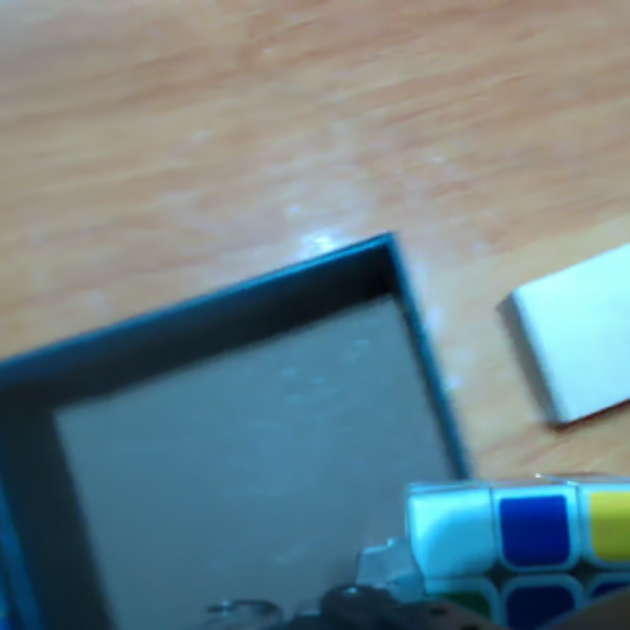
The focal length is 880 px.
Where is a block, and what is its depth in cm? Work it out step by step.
Pixel: (595, 315)
Endpoints: (574, 267), (626, 400)
Size in the image = sqrt((626 - 574)^2 + (400 - 267)^2) = 143 px
Actual size: about 4.9 cm
Depth = focal length * actual size / size in the image = 880 * 4.9 / 143 = 30.2 cm
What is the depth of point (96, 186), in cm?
36.0
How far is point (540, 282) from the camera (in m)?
0.306
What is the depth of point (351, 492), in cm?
34.8
